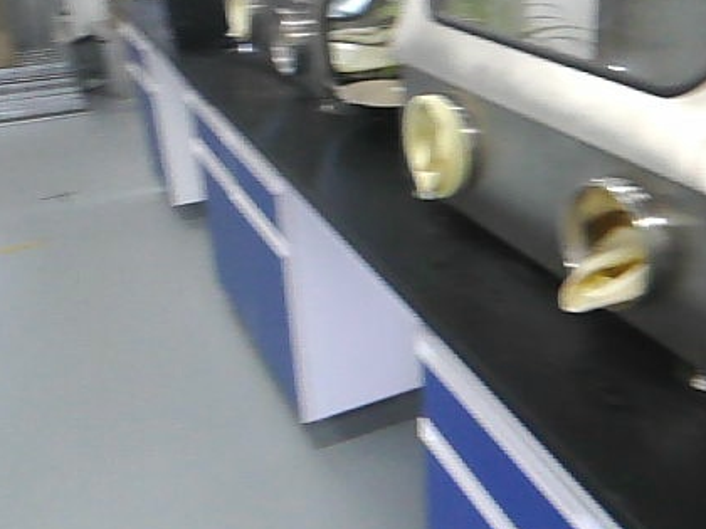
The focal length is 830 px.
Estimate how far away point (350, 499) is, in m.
1.876
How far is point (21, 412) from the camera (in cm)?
216.6
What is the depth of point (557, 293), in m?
0.969
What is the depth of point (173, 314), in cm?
259.6
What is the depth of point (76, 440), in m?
2.031
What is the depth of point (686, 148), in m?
0.806
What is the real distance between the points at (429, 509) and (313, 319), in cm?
75.0
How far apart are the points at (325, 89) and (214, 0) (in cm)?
75.5
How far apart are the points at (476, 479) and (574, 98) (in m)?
0.483
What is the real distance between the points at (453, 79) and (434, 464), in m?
0.538
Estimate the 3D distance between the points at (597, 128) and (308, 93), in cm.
109.9
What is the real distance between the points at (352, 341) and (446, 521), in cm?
84.3
